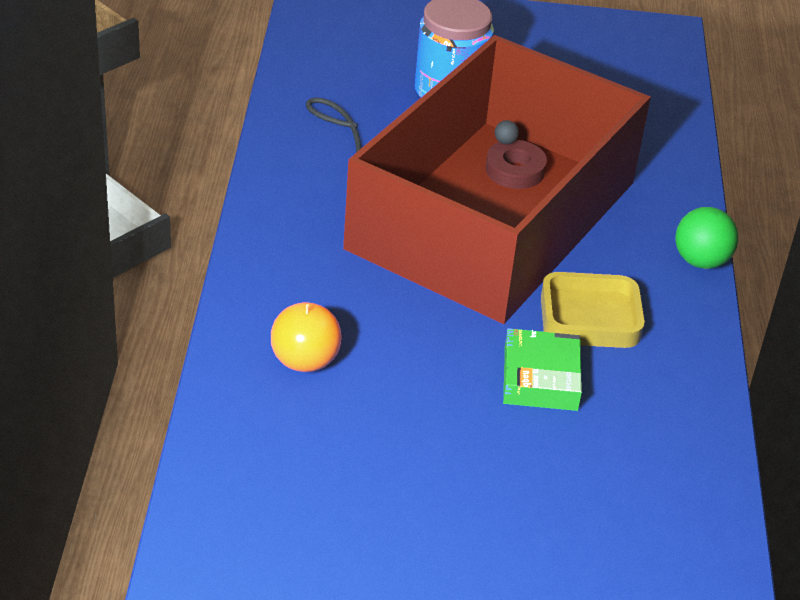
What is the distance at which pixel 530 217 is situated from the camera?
1.63 meters

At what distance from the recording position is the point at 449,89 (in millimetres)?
1812

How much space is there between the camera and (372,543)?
145.8 cm

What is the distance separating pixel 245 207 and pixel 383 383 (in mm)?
307

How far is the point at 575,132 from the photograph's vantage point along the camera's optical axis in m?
1.88

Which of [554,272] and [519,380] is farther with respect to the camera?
[554,272]

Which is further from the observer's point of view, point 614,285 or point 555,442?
point 614,285

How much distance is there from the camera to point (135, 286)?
9.290 ft

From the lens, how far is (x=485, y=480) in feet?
5.00

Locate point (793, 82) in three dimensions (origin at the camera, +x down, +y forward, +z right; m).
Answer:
(-0.459, 3.455, 0.830)

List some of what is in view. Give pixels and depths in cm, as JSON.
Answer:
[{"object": "box", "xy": [542, 369], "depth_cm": 160.1}, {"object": "tray", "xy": [593, 308], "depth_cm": 171.1}]

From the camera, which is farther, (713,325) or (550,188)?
(550,188)

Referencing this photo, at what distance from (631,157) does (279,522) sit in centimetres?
63.1

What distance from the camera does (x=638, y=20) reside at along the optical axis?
7.056ft

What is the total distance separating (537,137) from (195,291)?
3.497ft

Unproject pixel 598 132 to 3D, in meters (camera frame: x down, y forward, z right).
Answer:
(-0.190, 1.862, 0.226)

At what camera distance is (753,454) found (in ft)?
5.16

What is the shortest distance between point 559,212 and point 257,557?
1.639 ft
